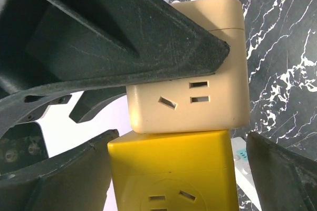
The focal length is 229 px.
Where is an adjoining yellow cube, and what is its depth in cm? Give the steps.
Pixel: (174, 190)
Edges: (113, 183), (234, 180)
Size in pixels = √((234 − 113)² + (183 − 180)²) = 121 px
Physical size ≈ 5.6 cm
Distance from the camera = focal length × physical size ÷ size in pixels = 229 × 5.6 ÷ 121 = 10.6 cm
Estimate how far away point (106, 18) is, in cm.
9.2
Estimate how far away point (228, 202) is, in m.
0.100
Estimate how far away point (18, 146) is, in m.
0.158
